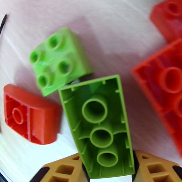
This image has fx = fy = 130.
claw alignment to the upturned long green lego at pixel column 100, row 122: 0.7 centimetres left and 3.9 centimetres up.
the upturned long green lego at pixel column 100, row 122 z distance from camera: 6.9 centimetres.
